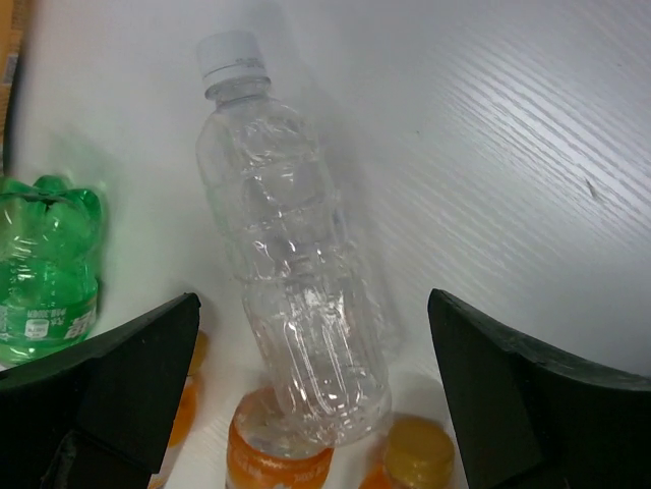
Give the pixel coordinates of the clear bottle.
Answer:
(290, 275)

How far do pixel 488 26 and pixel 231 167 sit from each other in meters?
0.142

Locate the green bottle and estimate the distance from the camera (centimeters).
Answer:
[45, 270], 23.1 centimeters

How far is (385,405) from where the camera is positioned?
227 mm

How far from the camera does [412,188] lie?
22.2 cm

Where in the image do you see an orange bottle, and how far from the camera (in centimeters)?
(280, 458), 21.5 centimeters

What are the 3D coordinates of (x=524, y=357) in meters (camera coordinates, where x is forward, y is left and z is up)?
(0.084, -0.042, -0.023)

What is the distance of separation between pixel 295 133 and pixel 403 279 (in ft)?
0.338

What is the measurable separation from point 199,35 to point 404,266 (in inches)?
6.86

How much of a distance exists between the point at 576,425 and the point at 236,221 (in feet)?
0.527

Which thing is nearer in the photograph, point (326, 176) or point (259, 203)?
point (259, 203)

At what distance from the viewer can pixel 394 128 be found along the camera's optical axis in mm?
215

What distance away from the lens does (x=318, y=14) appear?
0.207m

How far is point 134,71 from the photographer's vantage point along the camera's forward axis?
0.775 ft

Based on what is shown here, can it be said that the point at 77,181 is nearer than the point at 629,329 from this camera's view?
No

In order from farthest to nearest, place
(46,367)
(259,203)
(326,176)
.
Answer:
(326,176) → (259,203) → (46,367)

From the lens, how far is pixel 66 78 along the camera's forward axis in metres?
0.246

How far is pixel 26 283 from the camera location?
9.03 inches

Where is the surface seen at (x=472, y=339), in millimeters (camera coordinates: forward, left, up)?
(105, -38, -24)

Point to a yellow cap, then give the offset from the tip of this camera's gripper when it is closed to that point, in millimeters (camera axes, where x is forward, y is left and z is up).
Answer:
(411, 453), offset (78, -53, -98)

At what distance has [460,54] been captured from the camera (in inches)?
7.84
